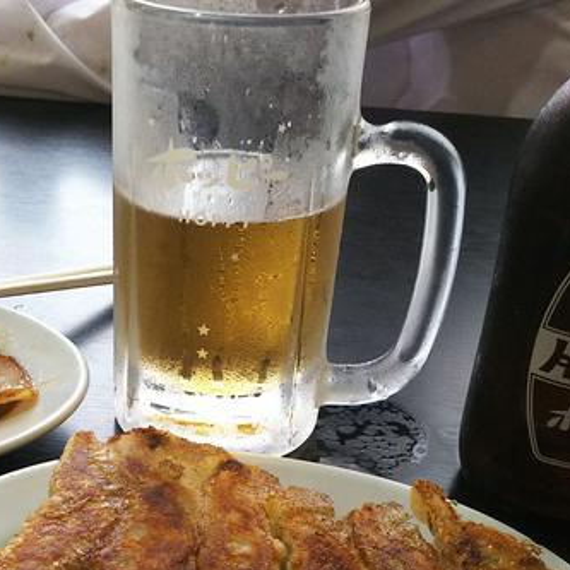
What's the real length of the beer mug handle at <430, 266>, longest dimension?
102 mm

